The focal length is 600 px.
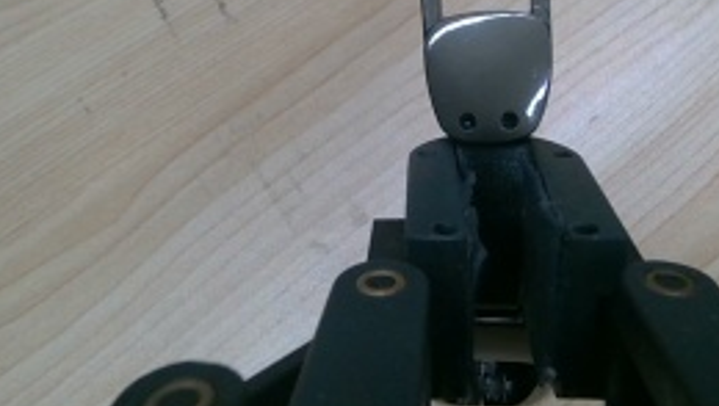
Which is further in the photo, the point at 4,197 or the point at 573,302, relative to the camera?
the point at 4,197

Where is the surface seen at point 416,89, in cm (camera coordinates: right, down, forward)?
(2.1, -4.0, 21.0)

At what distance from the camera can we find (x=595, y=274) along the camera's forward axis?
77 mm

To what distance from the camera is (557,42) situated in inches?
7.98

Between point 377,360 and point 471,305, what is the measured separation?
24 mm

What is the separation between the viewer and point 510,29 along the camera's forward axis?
10.0 centimetres

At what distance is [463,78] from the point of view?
10.6 centimetres

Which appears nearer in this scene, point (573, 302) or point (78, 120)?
point (573, 302)

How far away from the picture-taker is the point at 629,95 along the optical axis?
0.194m

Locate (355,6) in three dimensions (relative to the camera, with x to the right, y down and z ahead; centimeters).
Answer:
(-0.1, -7.4, 22.1)

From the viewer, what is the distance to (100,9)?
0.795 ft

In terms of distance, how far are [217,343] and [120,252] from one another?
0.048 metres

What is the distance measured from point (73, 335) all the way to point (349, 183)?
0.344 feet

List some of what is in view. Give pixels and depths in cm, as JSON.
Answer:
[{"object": "metal key clip", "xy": [485, 31], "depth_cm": 10.1}]

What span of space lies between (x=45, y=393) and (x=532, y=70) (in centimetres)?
19.2

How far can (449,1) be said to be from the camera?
215 millimetres

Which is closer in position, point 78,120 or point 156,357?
point 156,357

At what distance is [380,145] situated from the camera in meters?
0.208
